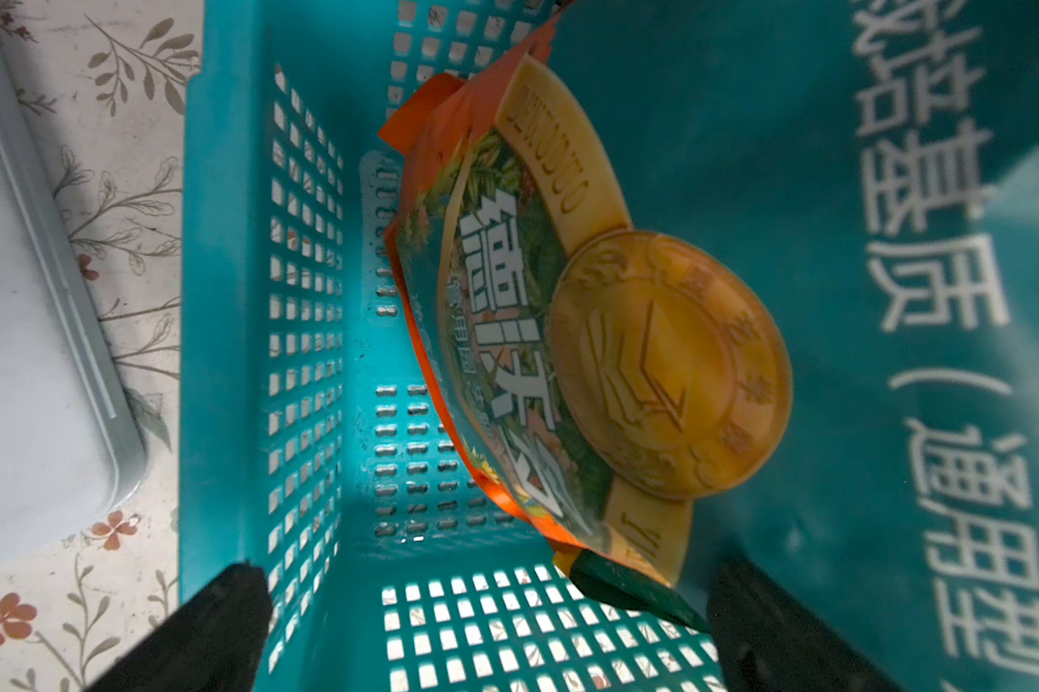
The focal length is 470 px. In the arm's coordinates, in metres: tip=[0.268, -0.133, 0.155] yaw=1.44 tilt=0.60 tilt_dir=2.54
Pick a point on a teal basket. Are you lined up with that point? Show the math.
Teal basket: at (434, 632)
Going straight down, the gripper lands at: (395, 442)
Error right in the picture ≈ 0.012 m
Error up in the picture ≈ -0.066 m
Picture right, in the arm's axes = (cos(yaw), sin(yaw)) = (cos(1.44), sin(1.44)) = (0.130, 0.991)
Picture up, in the arm's axes = (-sin(yaw), cos(yaw)) = (-0.991, 0.130)
Move = error right * picture right + error up * picture up = 0.012 * (0.130, 0.991) + (-0.066) * (-0.991, 0.130) = (0.067, 0.003) m
Goal = tip + move = (0.268, -0.133) + (0.067, 0.003) = (0.335, -0.130) m
Distance to move = sqrt(0.067^2 + 0.003^2) = 0.067 m
Lined up (within 0.02 m)? 0.067 >= 0.02, so no
